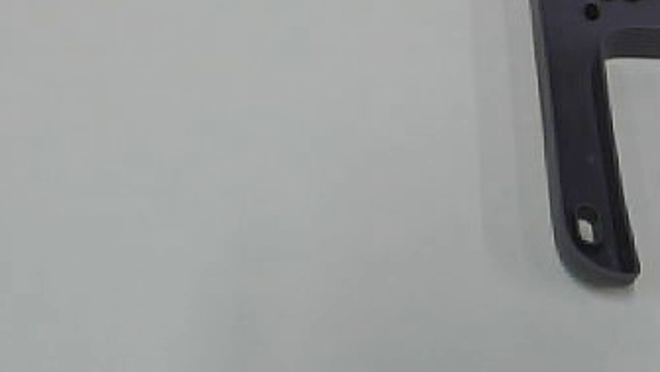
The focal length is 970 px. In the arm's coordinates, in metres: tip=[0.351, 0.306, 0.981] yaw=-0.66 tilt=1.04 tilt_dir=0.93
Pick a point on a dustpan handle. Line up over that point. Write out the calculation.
Dustpan handle: at (596, 197)
Where the gripper would land: below the image
Error right in the image ~ 0.123 m
Error up in the image ~ 0.159 m
Image right, in the arm's axes = (cos(yaw), sin(yaw)) = (cos(-0.66), sin(-0.66)) = (0.790, -0.613)
Image up, in the arm's axes = (-sin(yaw), cos(yaw)) = (0.613, 0.790)
Move = error right * image right + error up * image up = 0.123 * (0.790, -0.613) + 0.159 * (0.613, 0.790) = (0.195, 0.050) m
Goal = tip + move = (0.351, 0.306) + (0.195, 0.050) = (0.546, 0.356) m
Distance to move = sqrt(0.195**2 + 0.050**2) = 0.201 m
Lined up before moving (within 0.02 m)? 0.201 >= 0.02, so no
